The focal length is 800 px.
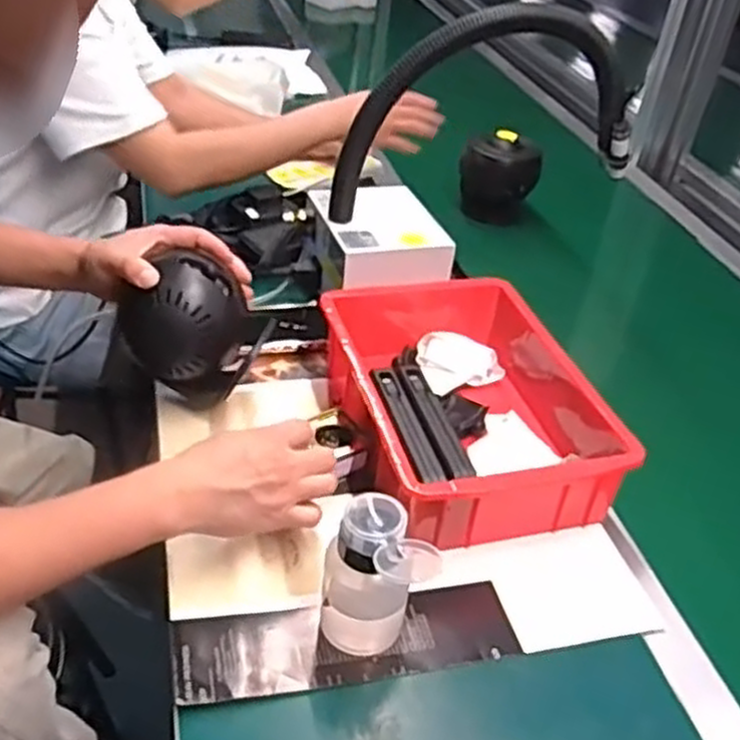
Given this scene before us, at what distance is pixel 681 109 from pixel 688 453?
578 mm

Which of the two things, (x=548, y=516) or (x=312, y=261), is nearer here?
(x=548, y=516)

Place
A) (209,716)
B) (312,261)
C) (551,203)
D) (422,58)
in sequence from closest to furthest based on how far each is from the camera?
(209,716) < (422,58) < (312,261) < (551,203)

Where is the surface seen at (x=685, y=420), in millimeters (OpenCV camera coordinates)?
(559, 90, 1418)

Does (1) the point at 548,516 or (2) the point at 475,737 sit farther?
(1) the point at 548,516

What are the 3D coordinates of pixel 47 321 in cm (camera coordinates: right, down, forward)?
(-45.1, -6.8, 113.1)

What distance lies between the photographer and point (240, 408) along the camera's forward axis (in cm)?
76.9

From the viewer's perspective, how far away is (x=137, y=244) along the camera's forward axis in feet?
2.347

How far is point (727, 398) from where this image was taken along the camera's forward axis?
1338mm

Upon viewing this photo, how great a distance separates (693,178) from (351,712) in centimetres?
113.4

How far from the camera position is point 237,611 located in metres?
0.585

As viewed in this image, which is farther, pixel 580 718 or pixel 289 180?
pixel 289 180

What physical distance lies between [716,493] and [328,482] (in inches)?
38.22

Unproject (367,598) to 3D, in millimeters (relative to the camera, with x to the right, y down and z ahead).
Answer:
(-2, 160, 558)

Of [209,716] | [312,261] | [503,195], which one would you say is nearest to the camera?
[209,716]

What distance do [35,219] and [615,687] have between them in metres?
0.922

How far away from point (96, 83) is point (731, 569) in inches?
46.54

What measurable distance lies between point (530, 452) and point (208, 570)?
0.310 meters

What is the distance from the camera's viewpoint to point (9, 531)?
1.653 feet

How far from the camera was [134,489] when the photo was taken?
0.547 m

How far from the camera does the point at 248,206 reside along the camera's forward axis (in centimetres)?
104.0

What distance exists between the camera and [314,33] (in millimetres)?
2041

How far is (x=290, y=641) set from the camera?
0.572m
